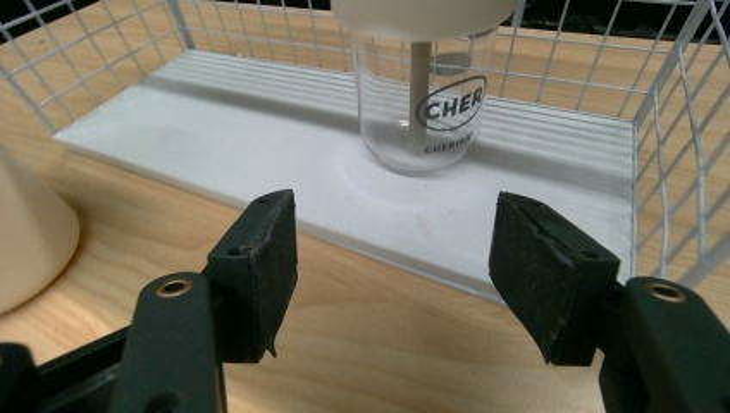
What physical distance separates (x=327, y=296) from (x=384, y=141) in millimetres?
88

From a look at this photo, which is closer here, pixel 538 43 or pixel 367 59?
pixel 367 59

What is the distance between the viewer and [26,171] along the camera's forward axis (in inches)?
7.78

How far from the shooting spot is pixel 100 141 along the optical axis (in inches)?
10.93

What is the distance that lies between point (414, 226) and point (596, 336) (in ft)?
0.40

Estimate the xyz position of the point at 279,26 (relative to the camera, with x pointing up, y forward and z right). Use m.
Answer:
(0.207, 0.426, -0.096)

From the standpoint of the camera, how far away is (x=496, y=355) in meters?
0.16

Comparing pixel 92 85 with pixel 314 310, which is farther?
pixel 92 85

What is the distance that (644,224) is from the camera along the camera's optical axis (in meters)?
0.19

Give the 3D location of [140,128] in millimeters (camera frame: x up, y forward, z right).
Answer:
(61, 284, -170)

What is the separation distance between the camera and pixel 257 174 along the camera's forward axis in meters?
0.23

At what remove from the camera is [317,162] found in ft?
0.78

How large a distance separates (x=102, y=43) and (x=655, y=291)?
1.825 ft

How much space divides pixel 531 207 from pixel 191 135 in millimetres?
250

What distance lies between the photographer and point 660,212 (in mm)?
196

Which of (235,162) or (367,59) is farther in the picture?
(235,162)

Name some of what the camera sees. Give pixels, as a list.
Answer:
- clear printed glass tumbler [422, 95]

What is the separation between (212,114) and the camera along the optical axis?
0.29m
